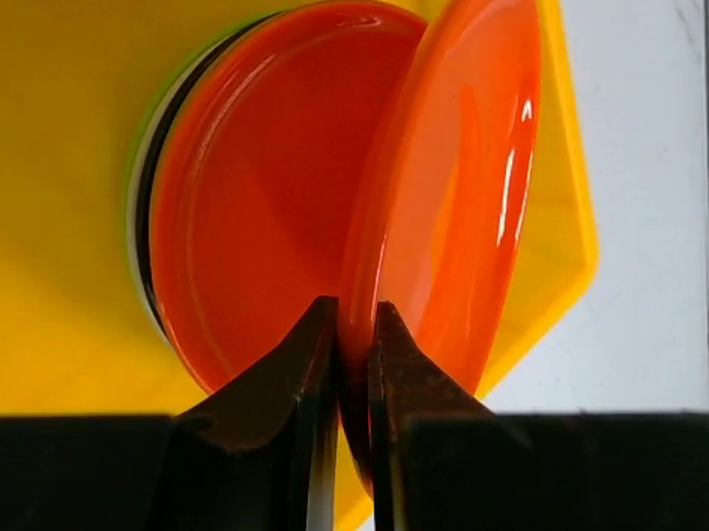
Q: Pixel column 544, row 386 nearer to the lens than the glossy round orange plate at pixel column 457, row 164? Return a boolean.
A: false
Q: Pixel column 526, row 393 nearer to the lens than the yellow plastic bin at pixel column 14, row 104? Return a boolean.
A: false
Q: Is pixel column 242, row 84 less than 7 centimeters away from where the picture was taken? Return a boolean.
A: false
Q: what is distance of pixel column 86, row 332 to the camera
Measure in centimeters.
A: Its depth is about 21.2 centimeters.
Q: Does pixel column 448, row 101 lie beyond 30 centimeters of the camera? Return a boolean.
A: false
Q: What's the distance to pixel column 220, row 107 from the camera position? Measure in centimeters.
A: It's roughly 15.5 centimeters from the lens.
